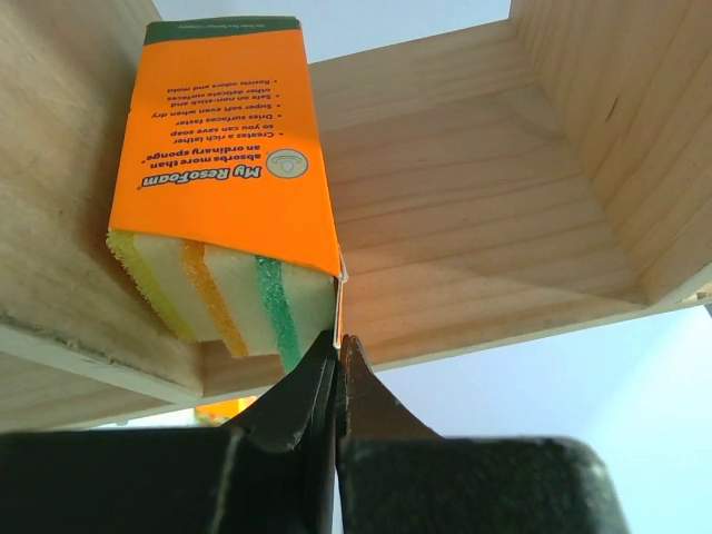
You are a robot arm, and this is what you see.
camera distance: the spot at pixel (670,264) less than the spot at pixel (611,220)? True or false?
true
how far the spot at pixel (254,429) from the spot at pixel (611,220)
around 18.9 cm
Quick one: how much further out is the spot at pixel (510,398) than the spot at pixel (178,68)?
around 68.4 cm
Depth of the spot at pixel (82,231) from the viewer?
around 13.6 cm
